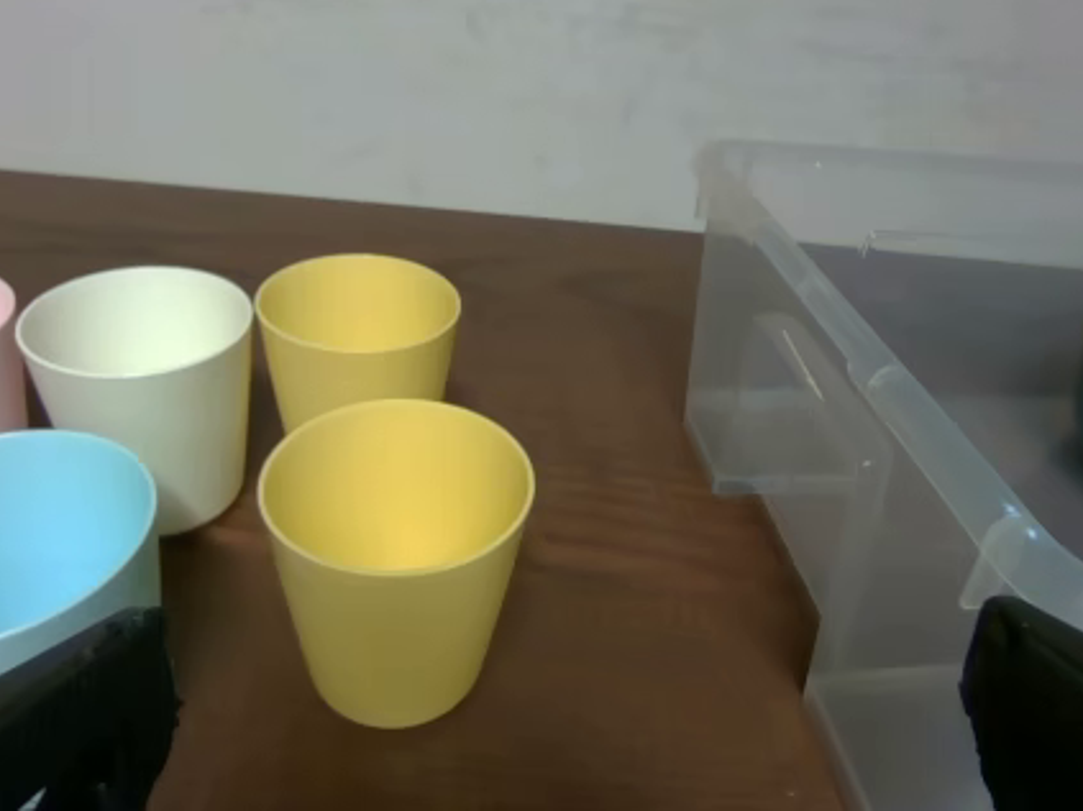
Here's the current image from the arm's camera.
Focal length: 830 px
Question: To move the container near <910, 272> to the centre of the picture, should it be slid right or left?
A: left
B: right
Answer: A

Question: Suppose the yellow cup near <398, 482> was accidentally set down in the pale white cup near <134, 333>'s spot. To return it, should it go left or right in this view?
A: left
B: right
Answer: B

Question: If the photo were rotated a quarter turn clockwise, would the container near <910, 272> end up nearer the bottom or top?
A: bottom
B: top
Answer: A

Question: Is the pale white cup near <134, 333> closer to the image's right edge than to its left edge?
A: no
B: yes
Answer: A

